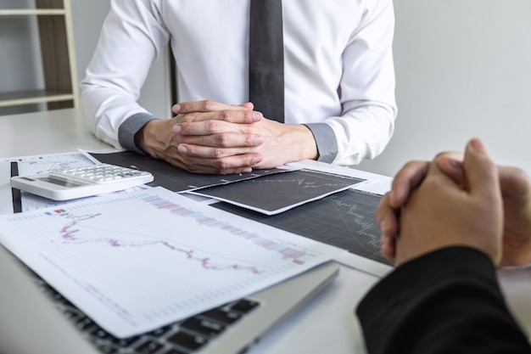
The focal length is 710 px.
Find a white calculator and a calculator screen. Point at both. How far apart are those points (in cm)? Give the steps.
White calculator: pixel (81, 181), depth ≈ 84.6 cm
Calculator screen: pixel (58, 182), depth ≈ 85.6 cm
Gap across the image ≈ 2.9 cm
Depth gap = 85.6 − 84.6 = 1.0 cm
Straight-line distance = √(gap across the image² + depth gap²) = √(2.9² + 1.0²) = 3.1 cm
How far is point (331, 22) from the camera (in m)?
1.24
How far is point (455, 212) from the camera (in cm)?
62.0
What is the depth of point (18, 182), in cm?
85.5
